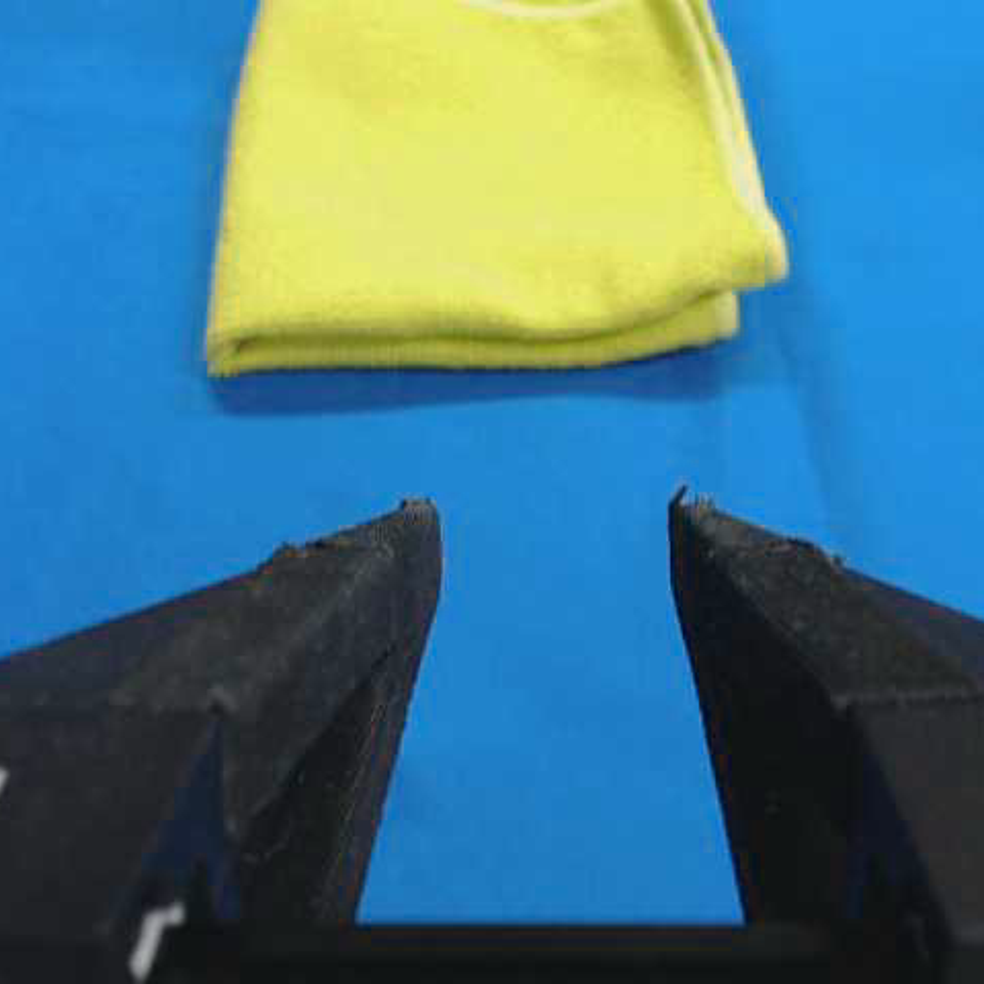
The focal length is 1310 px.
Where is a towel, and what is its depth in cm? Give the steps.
Pixel: (474, 183)
Edges: (226, 187), (761, 187)
Apparent size = 761 - 226 = 535 px
Actual size ~ 15.2 cm
Depth = focal length * actual size / apparent size = 1310 * 15.2 / 535 = 37.2 cm
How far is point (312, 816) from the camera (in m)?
0.128
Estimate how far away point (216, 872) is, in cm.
8.9
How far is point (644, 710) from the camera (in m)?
0.307
